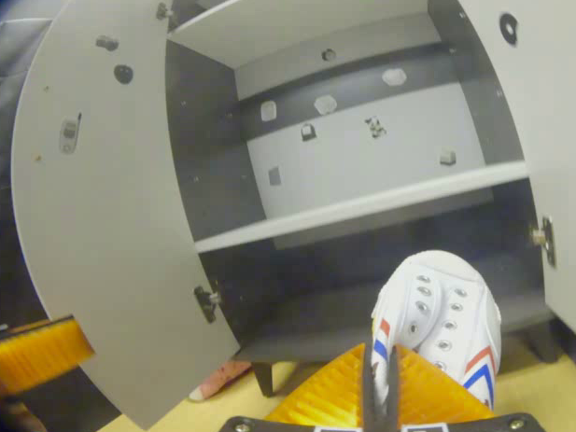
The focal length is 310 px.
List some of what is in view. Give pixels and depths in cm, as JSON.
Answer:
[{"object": "cabinet", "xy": [374, 203], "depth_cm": 30.9}]

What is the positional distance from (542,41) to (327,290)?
0.570m

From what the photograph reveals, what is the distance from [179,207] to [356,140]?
38.2cm

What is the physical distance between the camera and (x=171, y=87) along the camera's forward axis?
456 mm

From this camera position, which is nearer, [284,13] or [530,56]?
[530,56]

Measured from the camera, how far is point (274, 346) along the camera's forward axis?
1.310 ft

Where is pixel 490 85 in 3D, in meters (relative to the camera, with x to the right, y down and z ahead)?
(0.256, -0.208, 0.297)

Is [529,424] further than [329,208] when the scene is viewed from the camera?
No

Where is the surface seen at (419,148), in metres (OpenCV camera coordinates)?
(0.259, -0.158, 0.546)

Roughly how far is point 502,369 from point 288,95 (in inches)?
28.51

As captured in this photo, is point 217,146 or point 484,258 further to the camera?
point 217,146

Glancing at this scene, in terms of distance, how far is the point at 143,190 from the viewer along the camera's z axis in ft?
1.215

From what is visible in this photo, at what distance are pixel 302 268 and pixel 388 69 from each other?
514 millimetres

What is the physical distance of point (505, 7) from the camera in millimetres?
147

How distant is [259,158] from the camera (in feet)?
2.243

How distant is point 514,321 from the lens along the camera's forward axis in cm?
23.3

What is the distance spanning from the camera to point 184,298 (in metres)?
0.381

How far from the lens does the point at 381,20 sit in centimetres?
51.7
